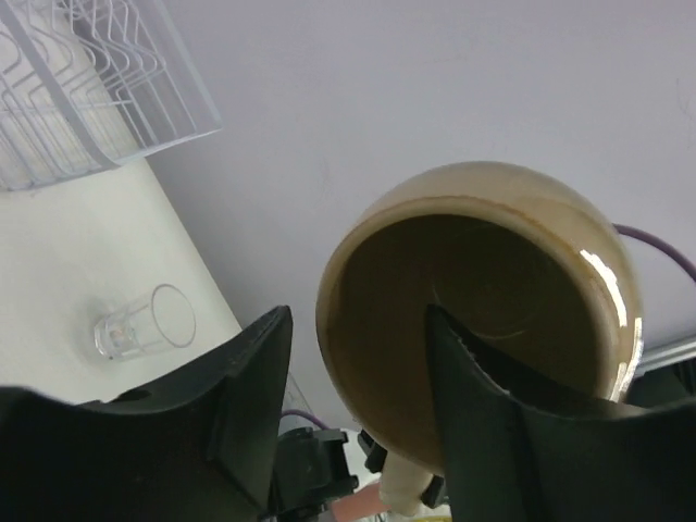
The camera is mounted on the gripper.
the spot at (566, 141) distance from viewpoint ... 62.4 centimeters
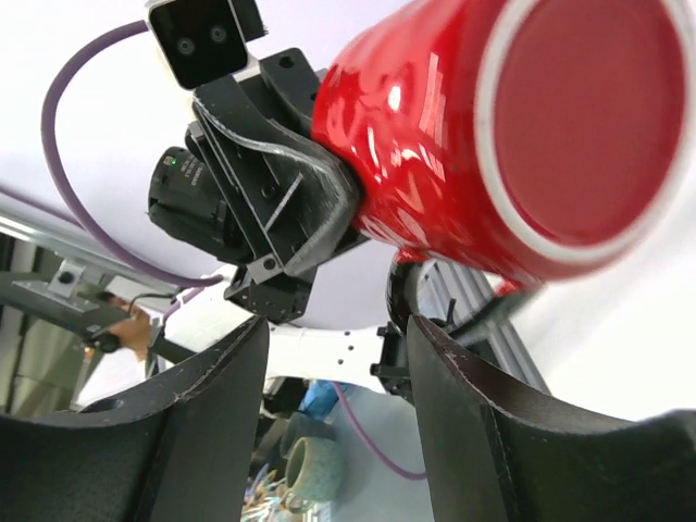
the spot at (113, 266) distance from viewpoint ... 75.1 centimeters
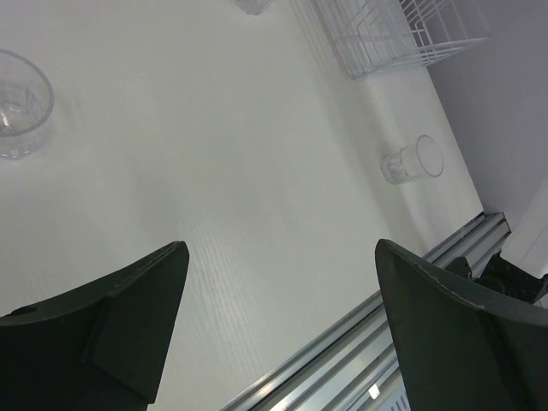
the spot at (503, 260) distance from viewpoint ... 42.0 centimeters
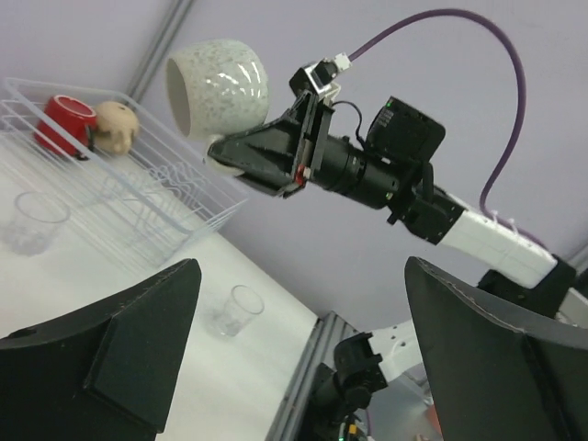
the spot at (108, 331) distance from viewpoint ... 8.2 centimeters
